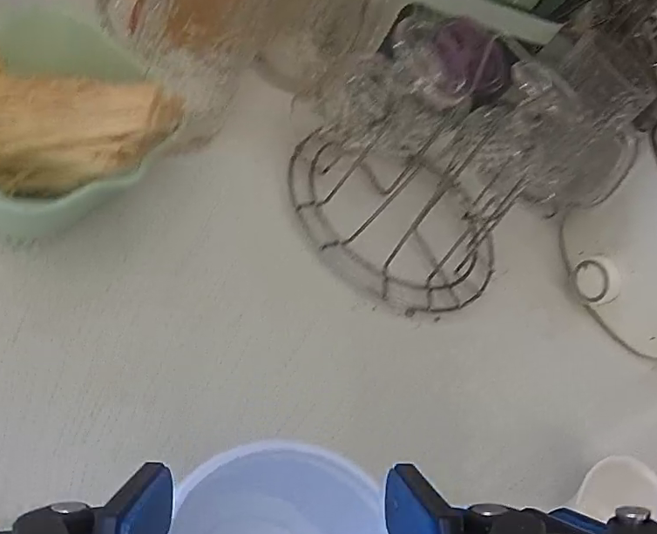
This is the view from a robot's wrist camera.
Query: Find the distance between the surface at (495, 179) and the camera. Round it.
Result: 46 centimetres.
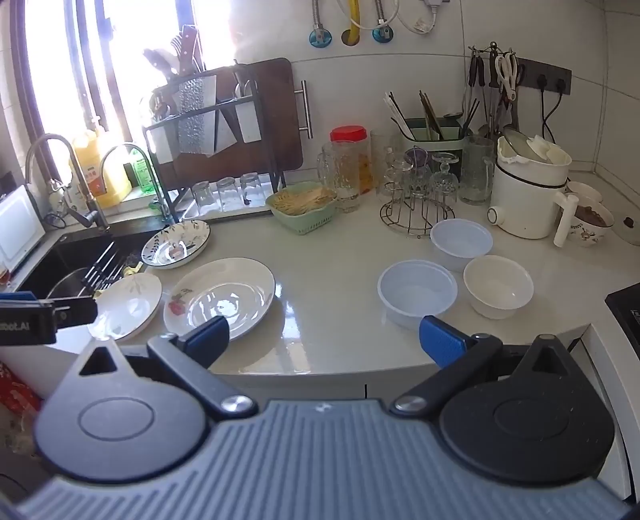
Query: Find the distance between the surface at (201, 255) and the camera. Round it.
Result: 61 centimetres.
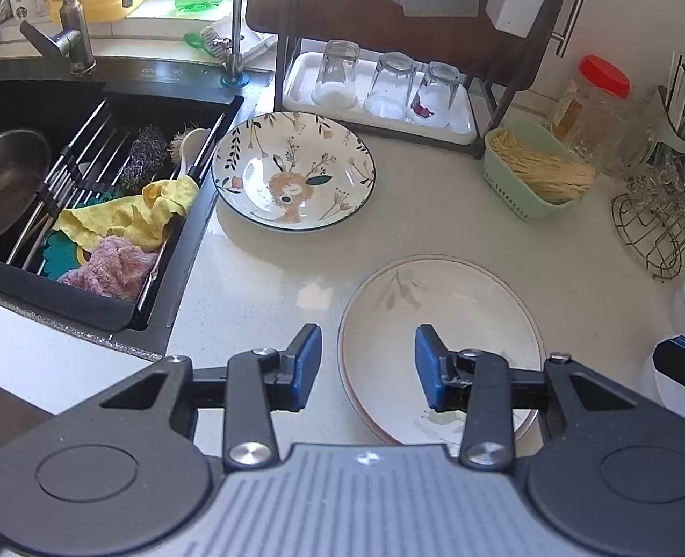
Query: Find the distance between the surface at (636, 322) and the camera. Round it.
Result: 43 centimetres.
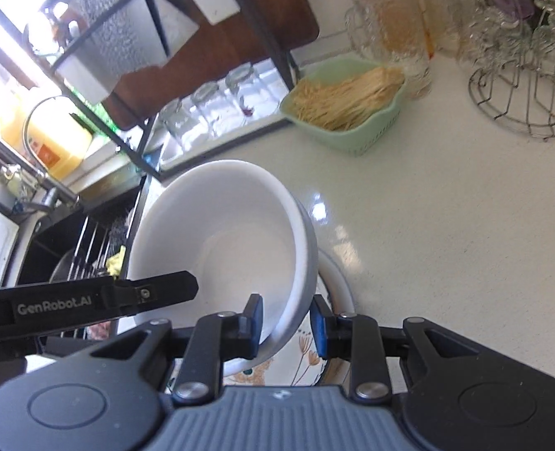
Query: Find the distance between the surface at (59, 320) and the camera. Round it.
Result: 10 centimetres.
